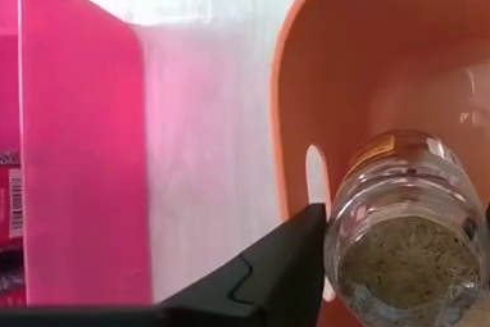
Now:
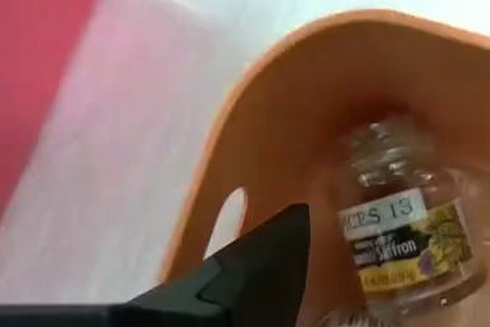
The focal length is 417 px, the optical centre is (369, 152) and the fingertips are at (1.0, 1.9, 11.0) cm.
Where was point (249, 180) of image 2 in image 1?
[315, 135]
